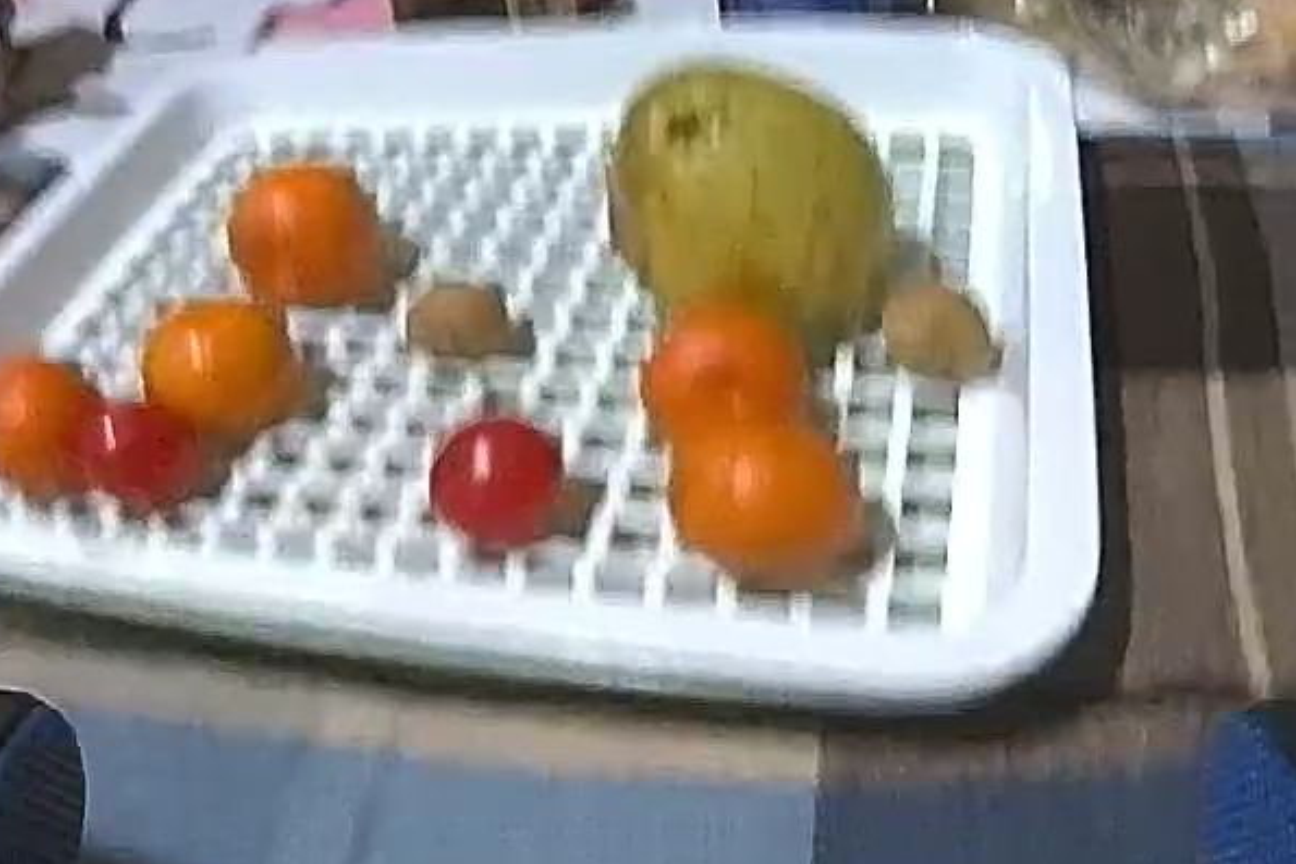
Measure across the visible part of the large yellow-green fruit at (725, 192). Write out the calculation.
True size ≈ 7.0 cm
Edge pixels: (610, 163), (893, 234)
Size in pixels = √((893 − 610)² + (234 − 163)²) = 292 px
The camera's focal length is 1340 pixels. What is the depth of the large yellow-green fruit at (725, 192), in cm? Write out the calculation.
Distance = focal length × true size ÷ size in pixels = 1340 × 7.0 ÷ 292 = 32.1 cm
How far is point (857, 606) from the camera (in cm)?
26.8
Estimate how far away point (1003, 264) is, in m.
0.353
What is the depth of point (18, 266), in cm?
38.4
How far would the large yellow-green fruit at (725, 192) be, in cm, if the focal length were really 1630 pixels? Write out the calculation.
Distance = focal length × true size ÷ size in pixels = 1630 × 7.0 ÷ 292 = 39.1 cm
